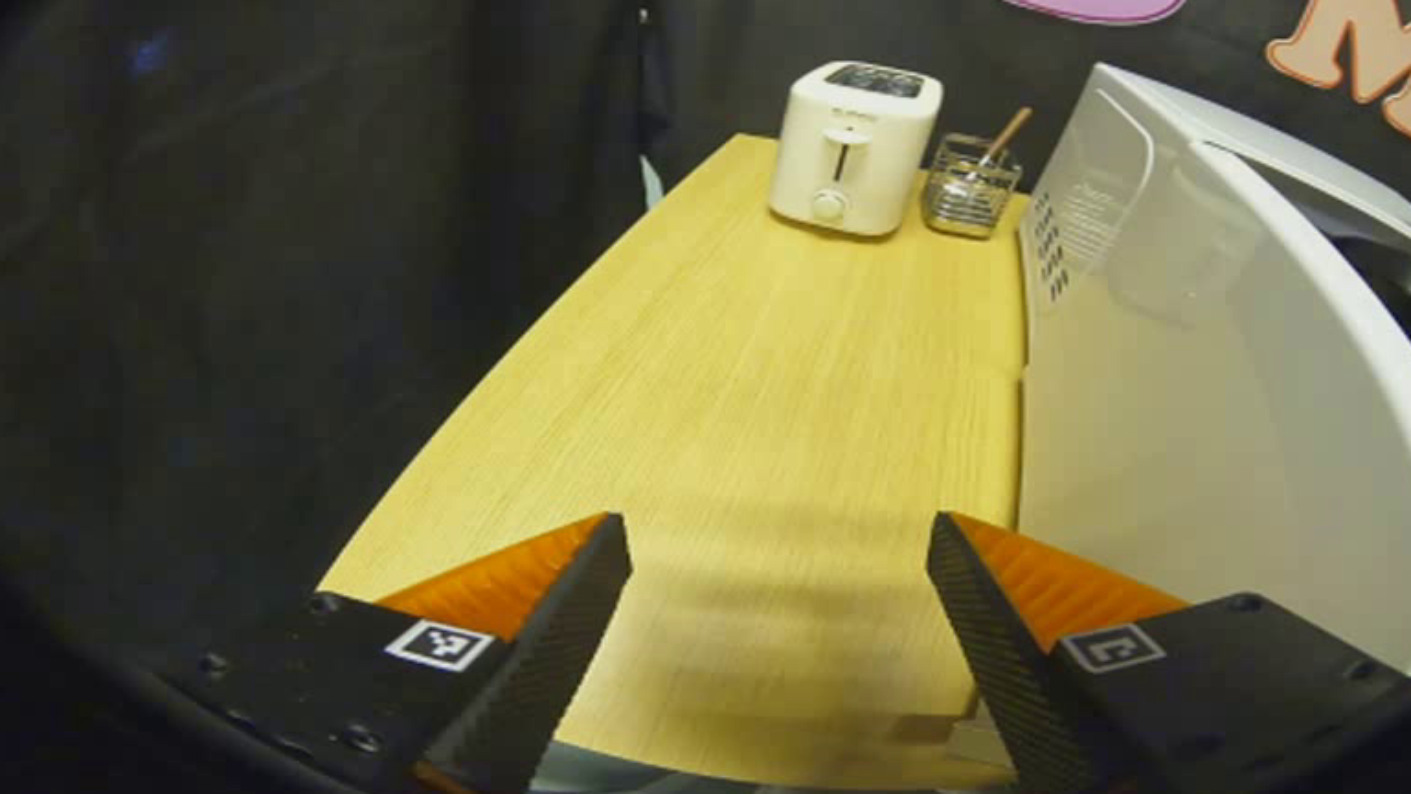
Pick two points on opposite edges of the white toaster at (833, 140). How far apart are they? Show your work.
True size ≈ 12.3 cm
Opposite edges: (780, 127), (921, 162)
Size in pixels = √((921 - 780)² + (162 - 127)²) = 145 px
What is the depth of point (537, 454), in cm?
29.7
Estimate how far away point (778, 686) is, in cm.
21.6
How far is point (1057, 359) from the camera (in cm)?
35.1
